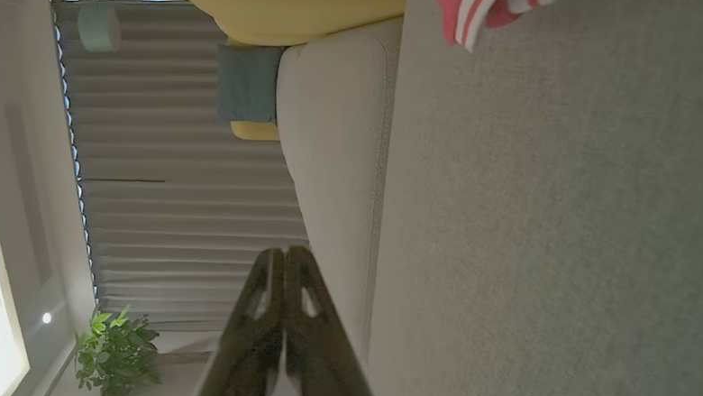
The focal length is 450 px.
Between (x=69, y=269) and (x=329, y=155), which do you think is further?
(x=69, y=269)

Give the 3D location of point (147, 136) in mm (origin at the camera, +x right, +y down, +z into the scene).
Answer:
(-1716, -525, 3580)

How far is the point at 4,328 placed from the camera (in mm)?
2934

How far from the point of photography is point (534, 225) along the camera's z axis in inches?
7.93

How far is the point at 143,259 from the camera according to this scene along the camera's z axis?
3.88 m

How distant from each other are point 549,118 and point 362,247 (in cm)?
50.3

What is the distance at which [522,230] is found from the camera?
0.688 ft

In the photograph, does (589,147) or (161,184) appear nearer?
(589,147)

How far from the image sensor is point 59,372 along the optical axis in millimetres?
3393

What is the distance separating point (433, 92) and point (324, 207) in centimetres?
54.4

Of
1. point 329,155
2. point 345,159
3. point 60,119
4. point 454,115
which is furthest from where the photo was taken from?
point 60,119

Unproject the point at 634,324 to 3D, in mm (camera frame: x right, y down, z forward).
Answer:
(91, 41, 155)

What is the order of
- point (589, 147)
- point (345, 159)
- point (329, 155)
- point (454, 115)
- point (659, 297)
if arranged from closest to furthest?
point (659, 297) → point (589, 147) → point (454, 115) → point (345, 159) → point (329, 155)

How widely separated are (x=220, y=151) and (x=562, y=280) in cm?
376.2

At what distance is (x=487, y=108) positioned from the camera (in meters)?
0.24

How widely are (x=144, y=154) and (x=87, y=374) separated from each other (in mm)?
1863

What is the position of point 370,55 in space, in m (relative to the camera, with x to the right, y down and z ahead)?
(0.025, -0.200, 0.652)

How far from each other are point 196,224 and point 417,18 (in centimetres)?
382.0

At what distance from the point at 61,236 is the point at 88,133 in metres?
0.99

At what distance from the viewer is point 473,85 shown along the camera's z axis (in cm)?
25.2

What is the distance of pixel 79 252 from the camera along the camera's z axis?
370.8 cm

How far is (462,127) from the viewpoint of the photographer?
263 mm

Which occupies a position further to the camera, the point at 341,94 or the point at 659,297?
the point at 341,94
